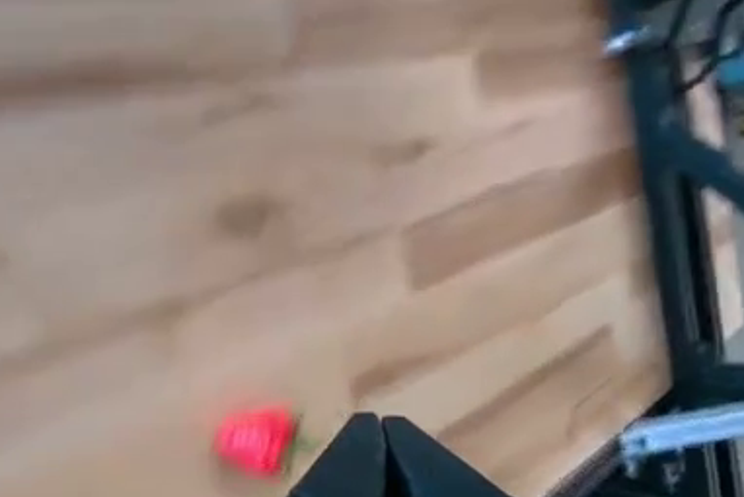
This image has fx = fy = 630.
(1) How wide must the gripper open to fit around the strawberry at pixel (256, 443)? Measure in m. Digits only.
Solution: 0.033
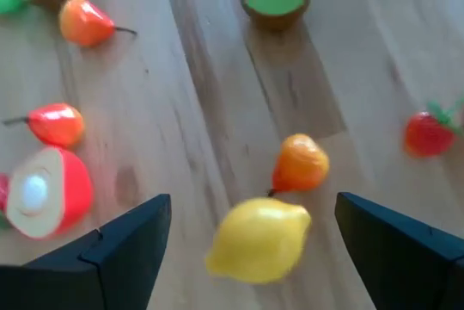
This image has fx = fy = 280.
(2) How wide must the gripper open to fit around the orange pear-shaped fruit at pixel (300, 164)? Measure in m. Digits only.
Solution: 0.029
